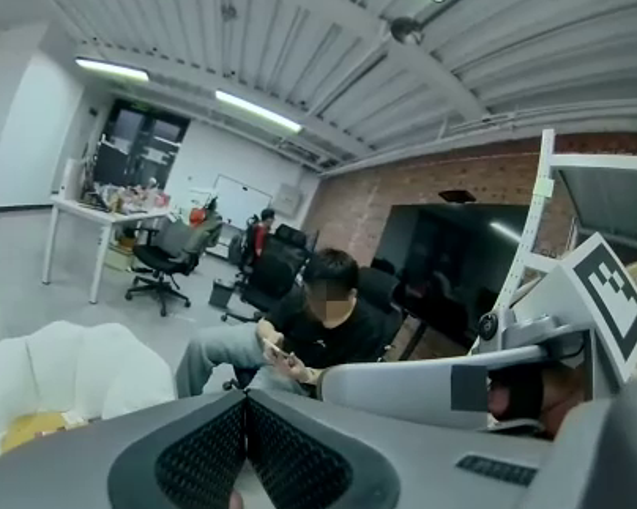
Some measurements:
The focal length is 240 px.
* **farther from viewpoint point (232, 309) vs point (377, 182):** point (377, 182)
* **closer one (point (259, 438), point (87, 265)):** point (259, 438)
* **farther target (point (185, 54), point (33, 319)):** point (185, 54)
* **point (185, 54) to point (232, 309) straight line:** 350 cm
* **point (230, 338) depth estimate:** 102 cm
